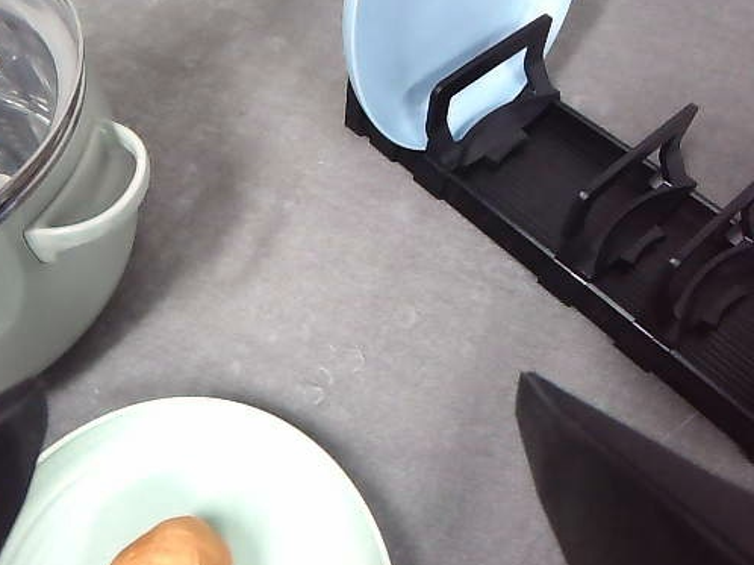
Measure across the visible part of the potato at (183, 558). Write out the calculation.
Physical size ≈ 5.0 cm
Edge pixels: (115, 558), (230, 558)
Size in pixels = 230 - 115 = 115 px
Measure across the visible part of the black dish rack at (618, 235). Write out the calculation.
Physical size ≈ 12.9 cm
Edge pixels: (542, 282), (688, 104)
Size in pixels = √((688 - 542)² + (282 - 104)²) = 230 px
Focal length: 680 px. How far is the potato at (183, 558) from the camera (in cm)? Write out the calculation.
Distance = focal length × physical size / size in pixels = 680 × 5.0 / 115 = 29.6 cm
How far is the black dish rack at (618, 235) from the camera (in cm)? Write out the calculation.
Distance = focal length × physical size / size in pixels = 680 × 12.9 / 230 = 38.1 cm
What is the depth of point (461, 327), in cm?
40.2
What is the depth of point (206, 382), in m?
0.39
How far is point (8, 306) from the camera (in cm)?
31.5
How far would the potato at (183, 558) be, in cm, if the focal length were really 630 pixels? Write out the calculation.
Distance = focal length × physical size / size in pixels = 630 × 5.0 / 115 = 27.4 cm
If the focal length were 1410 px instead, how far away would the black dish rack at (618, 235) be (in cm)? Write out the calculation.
Distance = focal length × physical size / size in pixels = 1410 × 12.9 / 230 = 79.1 cm
